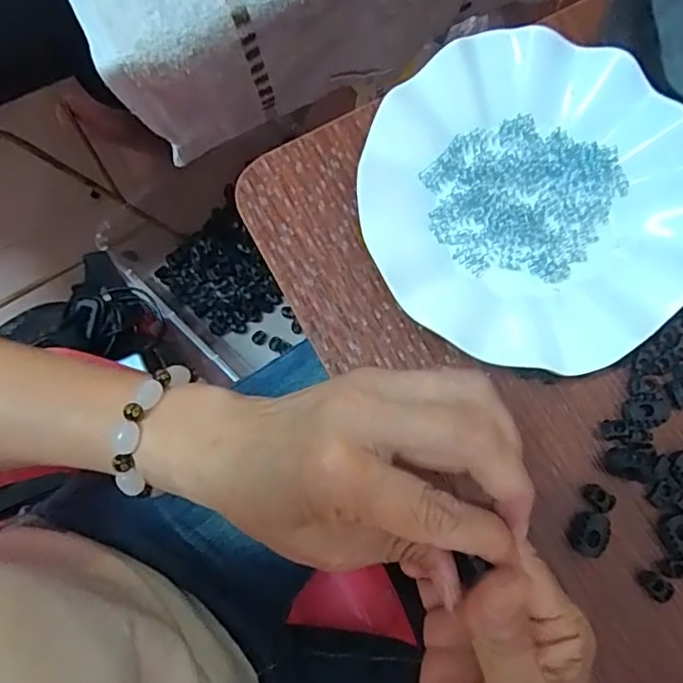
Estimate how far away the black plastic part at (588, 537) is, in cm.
28.6
